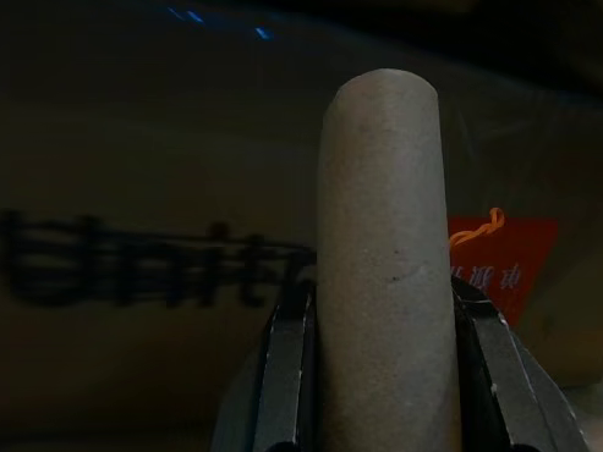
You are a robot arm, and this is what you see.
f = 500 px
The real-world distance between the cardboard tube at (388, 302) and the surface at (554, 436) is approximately 3 centimetres.
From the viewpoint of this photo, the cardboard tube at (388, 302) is 7 centimetres away.
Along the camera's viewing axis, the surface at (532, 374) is 7 centimetres out.
